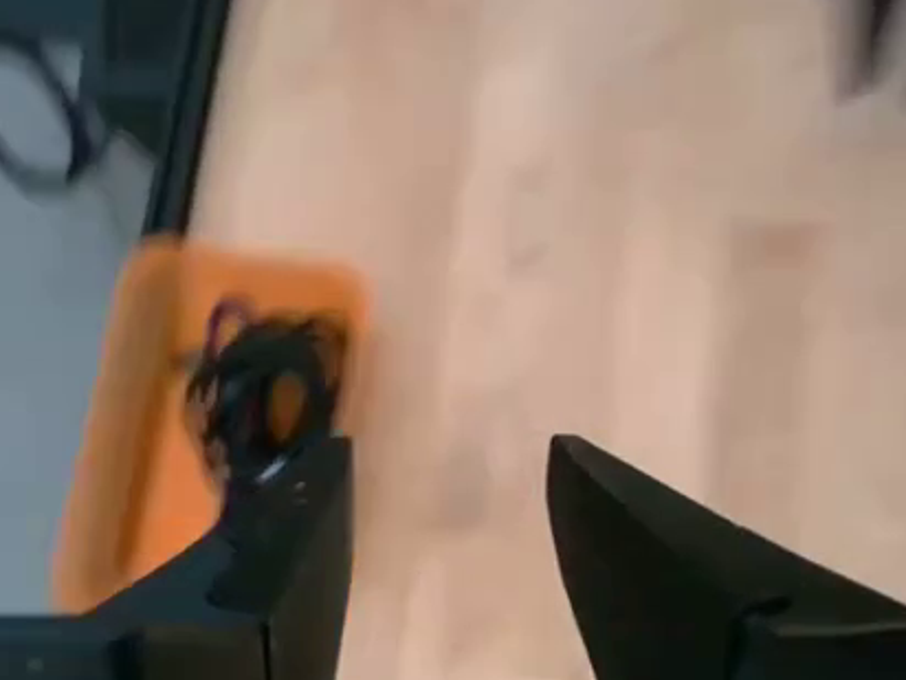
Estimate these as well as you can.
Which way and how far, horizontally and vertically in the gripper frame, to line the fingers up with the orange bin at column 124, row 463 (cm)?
14.7 cm left, then 12.4 cm down.
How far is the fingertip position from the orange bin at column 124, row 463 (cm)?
30.3 cm.
